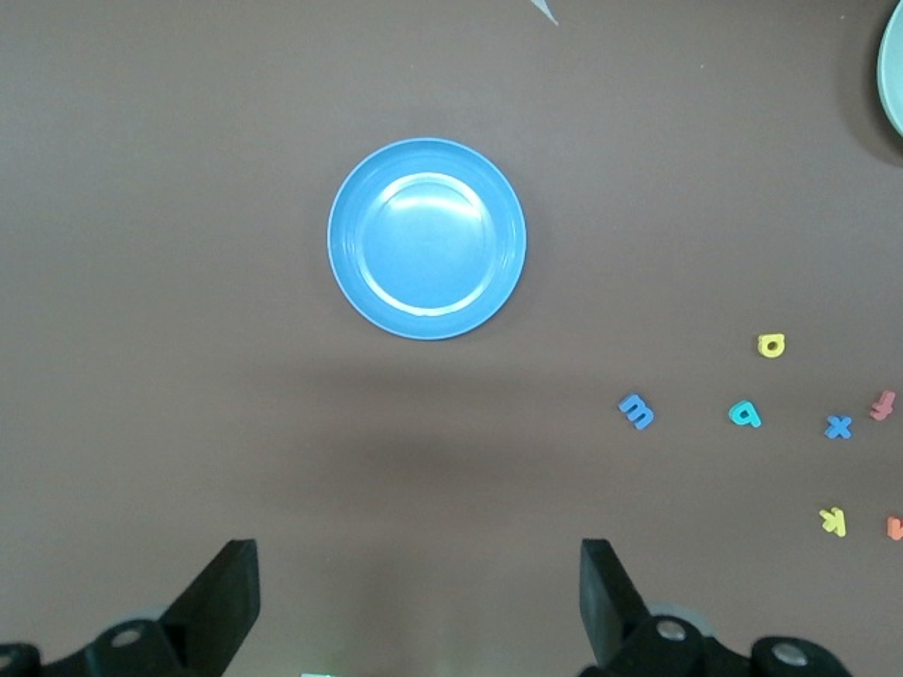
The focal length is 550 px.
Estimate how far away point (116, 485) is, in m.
0.612
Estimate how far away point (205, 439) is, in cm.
60.1
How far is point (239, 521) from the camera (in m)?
0.617
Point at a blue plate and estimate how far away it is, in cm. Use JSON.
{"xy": [428, 229], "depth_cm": 55.7}
